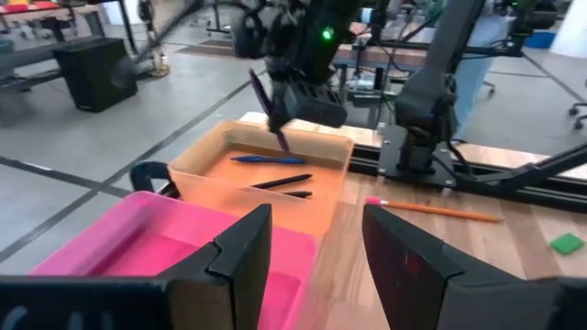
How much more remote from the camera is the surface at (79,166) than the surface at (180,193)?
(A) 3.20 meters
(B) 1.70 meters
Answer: (B)
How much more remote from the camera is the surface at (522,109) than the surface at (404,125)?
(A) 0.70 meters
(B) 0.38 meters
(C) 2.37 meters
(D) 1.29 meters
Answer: (C)
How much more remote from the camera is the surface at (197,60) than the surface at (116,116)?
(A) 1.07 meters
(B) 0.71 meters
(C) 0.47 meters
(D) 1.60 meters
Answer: (D)
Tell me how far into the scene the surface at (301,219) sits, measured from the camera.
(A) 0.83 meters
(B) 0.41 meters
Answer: (B)
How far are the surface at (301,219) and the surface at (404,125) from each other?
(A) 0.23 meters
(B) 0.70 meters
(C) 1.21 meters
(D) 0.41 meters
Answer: (A)
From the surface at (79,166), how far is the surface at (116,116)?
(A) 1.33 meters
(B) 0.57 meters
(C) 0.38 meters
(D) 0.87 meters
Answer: (D)
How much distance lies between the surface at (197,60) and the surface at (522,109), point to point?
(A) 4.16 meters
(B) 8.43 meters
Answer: (A)
